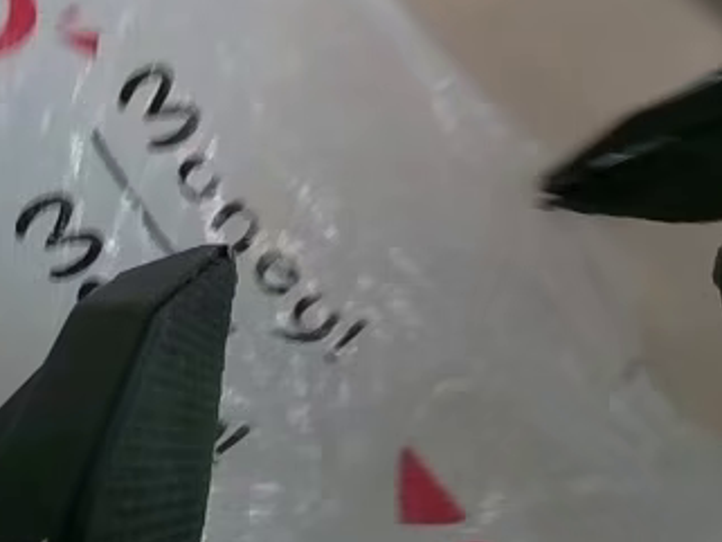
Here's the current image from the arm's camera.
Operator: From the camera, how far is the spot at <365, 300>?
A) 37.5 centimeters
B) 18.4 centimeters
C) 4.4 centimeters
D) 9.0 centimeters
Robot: B
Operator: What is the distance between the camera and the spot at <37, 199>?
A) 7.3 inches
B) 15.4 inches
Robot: A
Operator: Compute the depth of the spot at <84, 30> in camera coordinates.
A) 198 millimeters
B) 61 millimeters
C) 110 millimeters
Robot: A
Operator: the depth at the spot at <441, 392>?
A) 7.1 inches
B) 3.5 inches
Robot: A
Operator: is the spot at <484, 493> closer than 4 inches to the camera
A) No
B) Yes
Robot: A
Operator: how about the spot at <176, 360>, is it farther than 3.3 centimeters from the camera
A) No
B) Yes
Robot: B
